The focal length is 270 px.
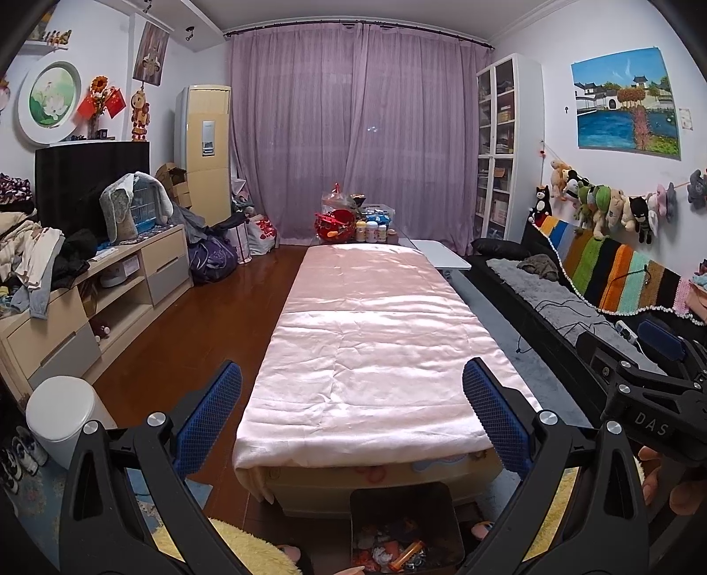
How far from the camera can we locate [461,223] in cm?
261.7

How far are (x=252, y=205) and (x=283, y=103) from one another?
108.3 cm

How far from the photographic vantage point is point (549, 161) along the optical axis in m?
1.606

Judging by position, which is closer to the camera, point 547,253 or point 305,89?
point 547,253

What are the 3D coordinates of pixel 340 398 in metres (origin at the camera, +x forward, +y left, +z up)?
(0.444, 0.024, -0.196)

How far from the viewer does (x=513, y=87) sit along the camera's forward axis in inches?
59.82

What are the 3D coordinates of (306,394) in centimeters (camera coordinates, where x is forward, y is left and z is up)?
(44.9, 8.4, -19.2)

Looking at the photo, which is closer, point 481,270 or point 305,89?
point 481,270

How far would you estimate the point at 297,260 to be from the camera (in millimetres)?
2367

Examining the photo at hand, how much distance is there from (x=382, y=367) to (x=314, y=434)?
0.205 metres

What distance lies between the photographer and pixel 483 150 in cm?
224.4

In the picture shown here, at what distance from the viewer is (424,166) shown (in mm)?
2455

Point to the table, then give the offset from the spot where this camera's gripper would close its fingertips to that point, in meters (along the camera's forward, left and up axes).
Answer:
[367,336], offset (0.487, -0.030, -0.084)

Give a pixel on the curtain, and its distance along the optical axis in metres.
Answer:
(358, 128), 2.281 metres

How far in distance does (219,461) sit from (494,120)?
296.6 centimetres

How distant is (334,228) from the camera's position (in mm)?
1340

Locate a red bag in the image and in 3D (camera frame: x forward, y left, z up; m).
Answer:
[335,223], at (1.358, 0.098, 0.314)

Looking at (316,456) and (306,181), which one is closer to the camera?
(316,456)

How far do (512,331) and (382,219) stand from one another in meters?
0.954

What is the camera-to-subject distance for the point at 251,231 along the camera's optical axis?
7.851 feet
